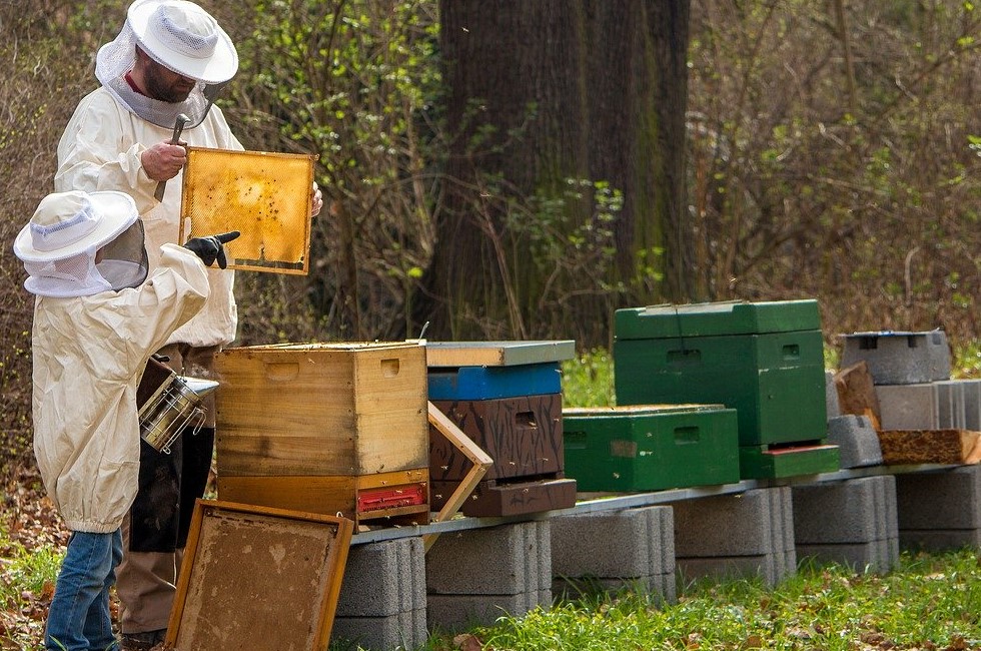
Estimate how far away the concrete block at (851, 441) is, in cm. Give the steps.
Opposite edges: (827, 441), (879, 441)
Physical size: about 22.2 cm
Apparent size = 879 - 827 = 52 px
Focal length: about 2890 px
Depth = focal length * physical size / apparent size = 2890 * 22.2 / 52 = 1233.8 cm
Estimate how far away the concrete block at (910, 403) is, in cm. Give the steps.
Opposite edges: (878, 406), (938, 406)
Physical size: about 27.4 cm
Apparent size = 938 - 878 = 60 px
Depth = focal length * physical size / apparent size = 2890 * 27.4 / 60 = 1319.8 cm
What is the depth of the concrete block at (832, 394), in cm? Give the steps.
Opposite edges: (825, 371), (834, 417)
Physical size: about 20.5 cm
Apparent size = sqrt((834 - 825)^2 + (417 - 371)^2) = 47 px
Depth = focal length * physical size / apparent size = 2890 * 20.5 / 47 = 1260.5 cm
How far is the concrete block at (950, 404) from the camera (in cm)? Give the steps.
Opposite edges: (949, 380), (952, 428)
Physical size: about 22.4 cm
Apparent size = sqrt((952 - 949)^2 + (428 - 380)^2) = 48 px
Depth = focal length * physical size / apparent size = 2890 * 22.4 / 48 = 1348.7 cm
